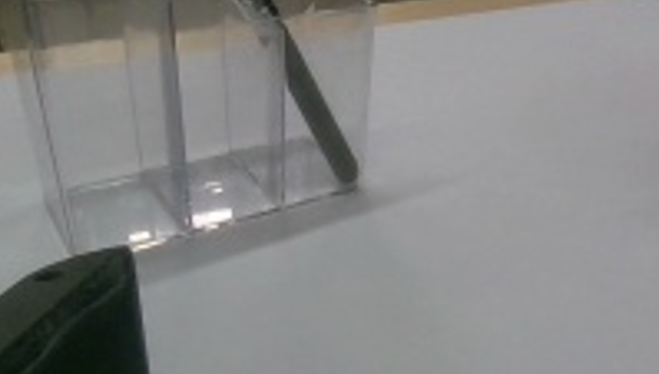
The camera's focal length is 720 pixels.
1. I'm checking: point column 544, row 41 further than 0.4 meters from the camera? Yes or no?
yes
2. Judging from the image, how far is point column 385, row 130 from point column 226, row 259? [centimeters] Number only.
13.5
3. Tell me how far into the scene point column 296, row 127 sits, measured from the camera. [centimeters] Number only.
29.6
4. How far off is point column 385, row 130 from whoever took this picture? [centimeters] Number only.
38.4
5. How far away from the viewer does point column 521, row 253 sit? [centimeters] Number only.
29.3
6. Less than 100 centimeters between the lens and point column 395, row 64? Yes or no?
yes
